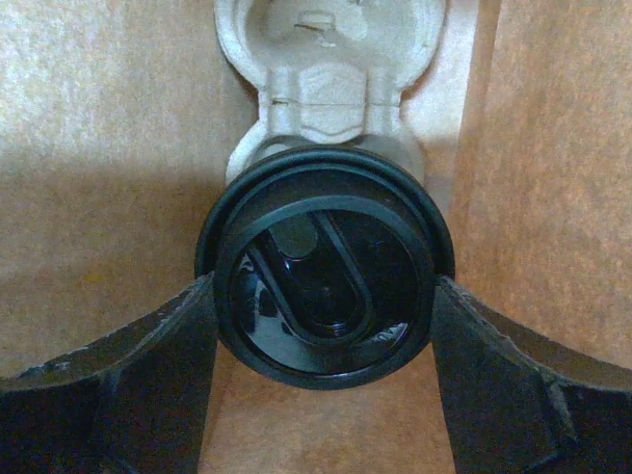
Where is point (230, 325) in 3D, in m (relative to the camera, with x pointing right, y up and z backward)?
(-0.025, -0.026, -0.132)

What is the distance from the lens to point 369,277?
0.134 meters

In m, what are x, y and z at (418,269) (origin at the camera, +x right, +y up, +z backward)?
(0.030, -0.009, -0.130)

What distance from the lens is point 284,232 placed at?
0.134 m

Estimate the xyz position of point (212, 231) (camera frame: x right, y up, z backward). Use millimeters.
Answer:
(-33, 2, -145)

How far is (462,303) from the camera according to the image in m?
0.114

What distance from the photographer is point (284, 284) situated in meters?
0.135

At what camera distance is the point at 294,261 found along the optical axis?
132 mm

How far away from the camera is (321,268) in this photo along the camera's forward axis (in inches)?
5.16

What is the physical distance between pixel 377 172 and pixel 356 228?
0.022 m

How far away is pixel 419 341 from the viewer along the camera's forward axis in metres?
0.134

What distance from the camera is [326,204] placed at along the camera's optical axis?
0.128 metres

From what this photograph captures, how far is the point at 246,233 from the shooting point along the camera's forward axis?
127 millimetres
